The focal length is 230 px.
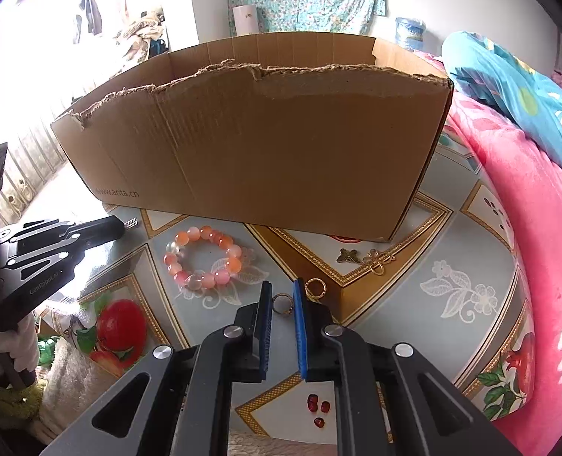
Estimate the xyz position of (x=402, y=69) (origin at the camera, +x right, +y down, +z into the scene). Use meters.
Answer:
(0.083, -0.108, 0.113)

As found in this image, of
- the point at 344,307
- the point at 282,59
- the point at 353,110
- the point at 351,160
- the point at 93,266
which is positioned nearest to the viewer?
the point at 353,110

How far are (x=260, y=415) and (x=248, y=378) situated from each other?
52 mm

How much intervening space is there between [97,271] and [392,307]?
0.747 ft

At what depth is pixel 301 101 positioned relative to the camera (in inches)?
3.35

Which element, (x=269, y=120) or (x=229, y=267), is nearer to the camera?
(x=269, y=120)

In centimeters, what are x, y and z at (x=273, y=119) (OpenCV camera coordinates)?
(-0.3, -4.9, 9.6)

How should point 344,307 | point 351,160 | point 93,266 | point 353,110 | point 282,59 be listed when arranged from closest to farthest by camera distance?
point 353,110
point 351,160
point 344,307
point 93,266
point 282,59

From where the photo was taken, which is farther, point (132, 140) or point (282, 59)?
point (282, 59)

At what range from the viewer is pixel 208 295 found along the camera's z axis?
5.34 inches

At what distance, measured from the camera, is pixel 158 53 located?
140.3 cm

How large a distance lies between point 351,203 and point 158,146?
121 mm

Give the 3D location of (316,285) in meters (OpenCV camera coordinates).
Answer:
(0.022, 0.035, 0.136)

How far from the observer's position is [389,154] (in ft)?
0.314

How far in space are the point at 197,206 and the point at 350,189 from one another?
111 millimetres

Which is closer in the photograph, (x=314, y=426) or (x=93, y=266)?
(x=314, y=426)

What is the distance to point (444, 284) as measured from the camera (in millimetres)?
119

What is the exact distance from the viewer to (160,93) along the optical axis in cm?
8.9

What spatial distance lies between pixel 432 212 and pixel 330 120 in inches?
4.95

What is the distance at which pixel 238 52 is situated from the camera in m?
0.240

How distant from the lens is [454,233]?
5.47 inches

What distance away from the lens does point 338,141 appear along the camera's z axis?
97mm

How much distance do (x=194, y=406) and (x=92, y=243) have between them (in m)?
0.164
